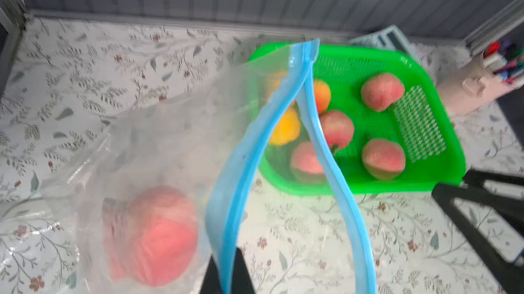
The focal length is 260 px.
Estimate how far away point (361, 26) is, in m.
0.685
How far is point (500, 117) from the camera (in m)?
0.634
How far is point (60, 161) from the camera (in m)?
0.436
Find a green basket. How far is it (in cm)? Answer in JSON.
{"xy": [413, 122], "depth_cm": 52.1}
